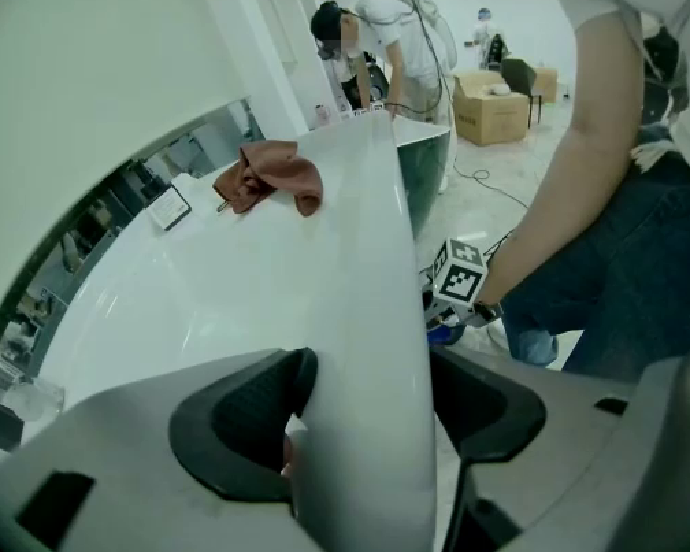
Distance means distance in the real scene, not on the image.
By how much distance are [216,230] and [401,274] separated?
25.9cm

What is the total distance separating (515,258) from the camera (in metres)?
0.24

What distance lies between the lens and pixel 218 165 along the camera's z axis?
116.7cm

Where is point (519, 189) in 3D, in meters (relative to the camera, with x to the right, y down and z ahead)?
(1.287, -0.610, 1.142)

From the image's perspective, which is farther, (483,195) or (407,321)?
(483,195)

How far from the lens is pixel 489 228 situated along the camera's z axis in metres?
1.06

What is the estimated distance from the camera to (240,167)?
0.26m

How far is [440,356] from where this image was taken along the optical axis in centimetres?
7.2

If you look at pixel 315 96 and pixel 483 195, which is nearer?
pixel 483 195

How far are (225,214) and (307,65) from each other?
2.13 meters

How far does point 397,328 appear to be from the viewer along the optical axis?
3.42 inches

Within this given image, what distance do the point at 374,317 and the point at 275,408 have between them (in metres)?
0.06

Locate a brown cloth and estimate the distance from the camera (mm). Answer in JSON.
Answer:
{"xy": [270, 176], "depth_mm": 217}

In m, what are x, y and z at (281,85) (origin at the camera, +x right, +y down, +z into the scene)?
(-0.379, -1.045, 0.854)

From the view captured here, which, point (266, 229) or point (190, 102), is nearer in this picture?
point (266, 229)

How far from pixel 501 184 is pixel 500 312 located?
1.50 meters

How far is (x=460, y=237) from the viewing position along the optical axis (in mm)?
1090

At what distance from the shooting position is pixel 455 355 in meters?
0.07
